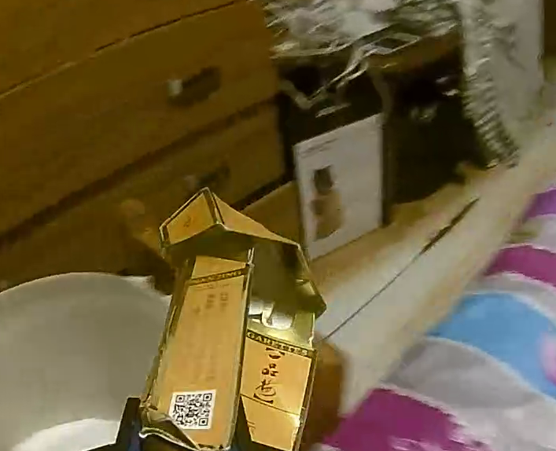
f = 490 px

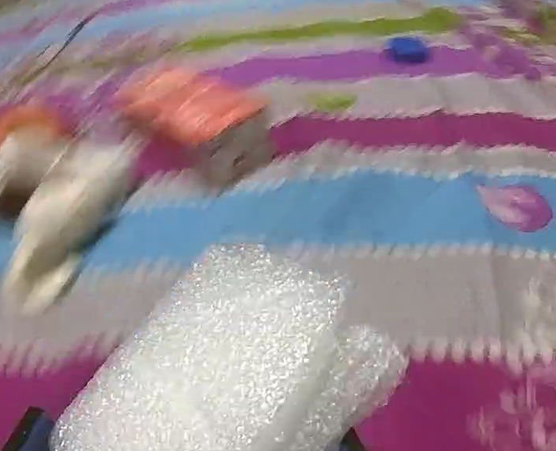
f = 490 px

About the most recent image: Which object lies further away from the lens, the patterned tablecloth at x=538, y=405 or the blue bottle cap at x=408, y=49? The blue bottle cap.
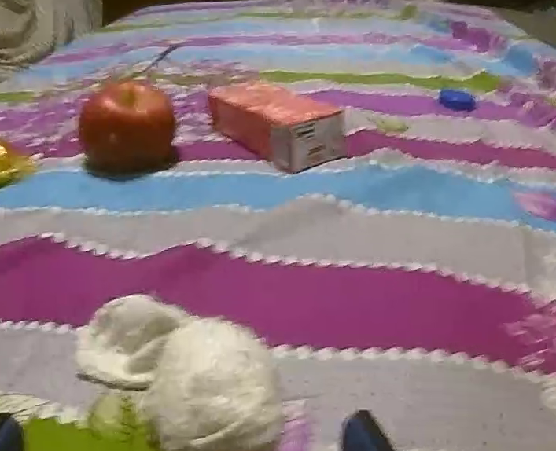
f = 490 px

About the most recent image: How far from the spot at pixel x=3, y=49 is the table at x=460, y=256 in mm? 1591 mm.
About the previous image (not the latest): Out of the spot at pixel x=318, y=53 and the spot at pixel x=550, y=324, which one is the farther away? The spot at pixel x=318, y=53.
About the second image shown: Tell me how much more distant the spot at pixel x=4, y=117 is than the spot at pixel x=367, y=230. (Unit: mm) 40 mm.
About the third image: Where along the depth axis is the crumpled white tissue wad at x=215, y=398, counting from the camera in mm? 121 mm.
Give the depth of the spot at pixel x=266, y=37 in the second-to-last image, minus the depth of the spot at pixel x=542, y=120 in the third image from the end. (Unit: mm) -1212 mm.
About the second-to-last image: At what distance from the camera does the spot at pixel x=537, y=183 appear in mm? 260 mm.
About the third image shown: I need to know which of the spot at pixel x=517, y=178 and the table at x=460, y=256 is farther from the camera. The spot at pixel x=517, y=178.
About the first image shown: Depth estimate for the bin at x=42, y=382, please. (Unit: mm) 391 mm.
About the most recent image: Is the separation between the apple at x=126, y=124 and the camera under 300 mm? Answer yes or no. No.
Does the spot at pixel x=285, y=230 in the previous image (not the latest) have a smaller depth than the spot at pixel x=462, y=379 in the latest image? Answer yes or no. No.
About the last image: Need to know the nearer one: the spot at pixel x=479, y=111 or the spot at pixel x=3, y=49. The spot at pixel x=479, y=111.
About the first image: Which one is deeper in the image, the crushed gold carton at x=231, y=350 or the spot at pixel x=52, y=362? The spot at pixel x=52, y=362.
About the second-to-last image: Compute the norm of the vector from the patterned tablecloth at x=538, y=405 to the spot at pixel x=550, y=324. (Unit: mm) 43 mm.
